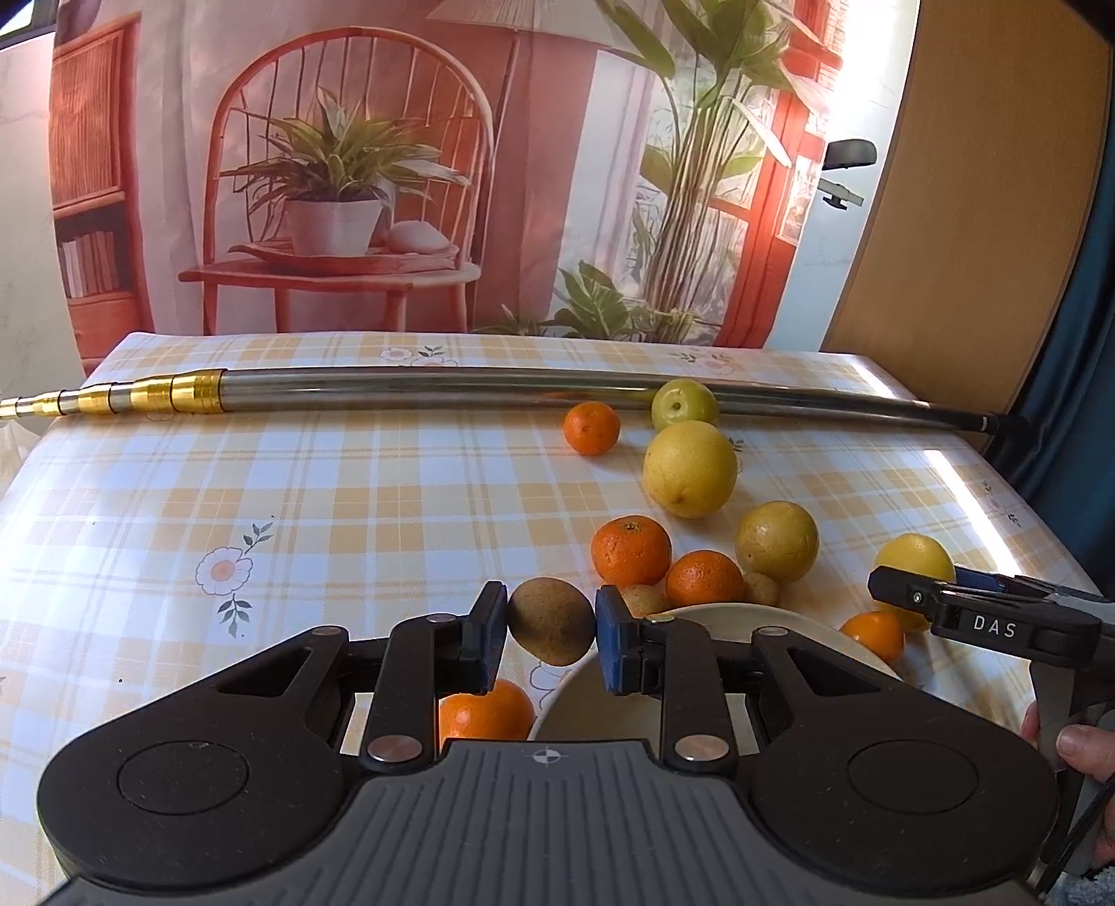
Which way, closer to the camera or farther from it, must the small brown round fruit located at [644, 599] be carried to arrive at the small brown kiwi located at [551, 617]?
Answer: Closer.
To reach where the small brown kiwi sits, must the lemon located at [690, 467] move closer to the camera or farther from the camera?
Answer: Closer.
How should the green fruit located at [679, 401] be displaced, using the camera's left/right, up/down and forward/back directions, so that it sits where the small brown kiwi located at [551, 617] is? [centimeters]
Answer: 8.7 centimeters left, 8.5 centimeters down, 20.8 centimeters back.
